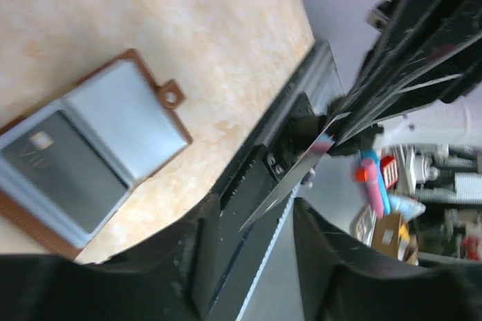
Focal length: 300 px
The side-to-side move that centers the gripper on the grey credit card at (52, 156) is 14.8 centimeters to the left.
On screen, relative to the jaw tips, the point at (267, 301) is lower.
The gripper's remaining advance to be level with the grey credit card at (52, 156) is 6.3 centimeters.
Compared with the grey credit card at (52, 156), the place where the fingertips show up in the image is lower.
